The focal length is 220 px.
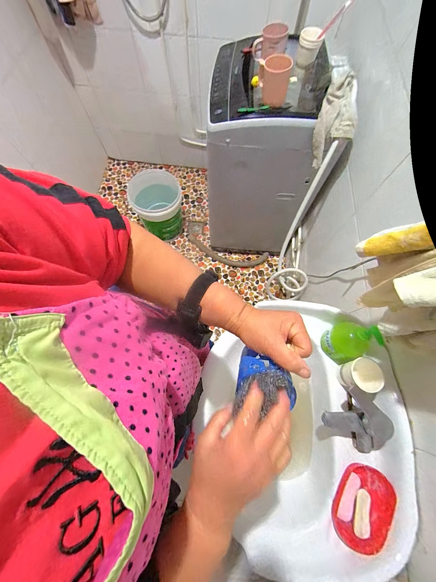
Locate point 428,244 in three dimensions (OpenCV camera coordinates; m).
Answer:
(0.288, -0.063, 0.296)

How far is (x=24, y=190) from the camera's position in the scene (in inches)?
6.81

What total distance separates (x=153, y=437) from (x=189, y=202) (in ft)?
5.48

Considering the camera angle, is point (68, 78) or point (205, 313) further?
point (68, 78)

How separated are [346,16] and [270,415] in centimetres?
151.9

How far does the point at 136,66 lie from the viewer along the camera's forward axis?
1201 millimetres

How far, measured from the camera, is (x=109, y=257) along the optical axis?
242mm

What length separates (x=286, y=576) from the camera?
0.42 meters

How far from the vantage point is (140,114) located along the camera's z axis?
1.41 meters

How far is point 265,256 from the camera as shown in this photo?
1480 mm

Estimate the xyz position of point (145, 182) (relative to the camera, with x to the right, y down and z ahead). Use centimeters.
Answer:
(-47.1, -69.8, 140.0)

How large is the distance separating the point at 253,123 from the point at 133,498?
0.89 m

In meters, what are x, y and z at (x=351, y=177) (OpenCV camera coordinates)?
(0.524, -0.446, 0.851)

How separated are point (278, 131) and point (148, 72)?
3.457ft

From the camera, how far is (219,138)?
757 mm

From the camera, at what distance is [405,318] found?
1.379ft

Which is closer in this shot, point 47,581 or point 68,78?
point 47,581

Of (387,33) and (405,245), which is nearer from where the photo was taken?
(405,245)

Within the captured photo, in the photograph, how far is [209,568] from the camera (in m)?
0.21

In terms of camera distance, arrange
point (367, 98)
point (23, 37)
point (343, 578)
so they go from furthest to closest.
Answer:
point (23, 37) > point (367, 98) > point (343, 578)

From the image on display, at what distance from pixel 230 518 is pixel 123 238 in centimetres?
32.3

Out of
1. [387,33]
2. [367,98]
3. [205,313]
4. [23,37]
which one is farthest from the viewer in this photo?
[23,37]

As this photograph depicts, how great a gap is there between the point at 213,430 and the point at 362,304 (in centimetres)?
38.4
